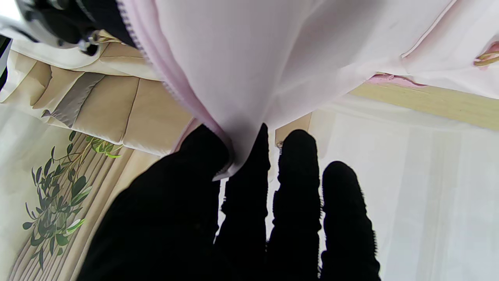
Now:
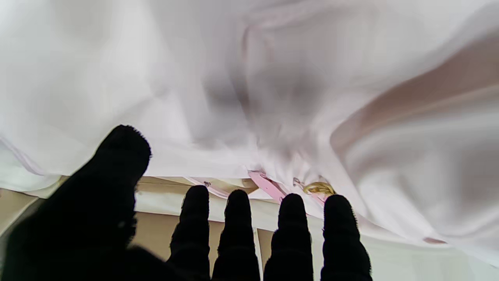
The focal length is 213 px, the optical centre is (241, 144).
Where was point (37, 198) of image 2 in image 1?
[83, 73]
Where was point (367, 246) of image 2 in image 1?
[372, 117]
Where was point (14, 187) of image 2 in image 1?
[63, 65]
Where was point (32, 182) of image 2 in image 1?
[77, 61]
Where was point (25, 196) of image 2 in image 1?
[73, 72]
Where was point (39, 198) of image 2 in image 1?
[84, 72]
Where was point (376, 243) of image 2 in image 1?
[380, 115]
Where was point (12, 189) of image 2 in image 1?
[61, 67]
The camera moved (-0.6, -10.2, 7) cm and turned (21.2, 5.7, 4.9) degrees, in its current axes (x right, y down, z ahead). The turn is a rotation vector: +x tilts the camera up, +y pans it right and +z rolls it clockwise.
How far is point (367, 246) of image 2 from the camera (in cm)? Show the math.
Same point in image 1: (372, 117)
Lens distortion: small
Without the rotation = (372, 117) rotated by (-21.2, -5.7, -4.9) degrees = (346, 186)
Parallax in y = 186 - 246 = -60 px
Pixels from centre = 186 - 144 = 42 px
Depth = (focal length * move down - pixels from centre * move ahead) / parallax = (213 * (-10.2) - 42 * 7) / (-60) = (-2172.6 - 294) / (-60) = -2466.6 / (-60) = 41.1 cm
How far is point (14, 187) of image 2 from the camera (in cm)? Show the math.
Same point in image 1: (63, 65)
Lens distortion: too large to triangulate
Depth: about 73.9 cm
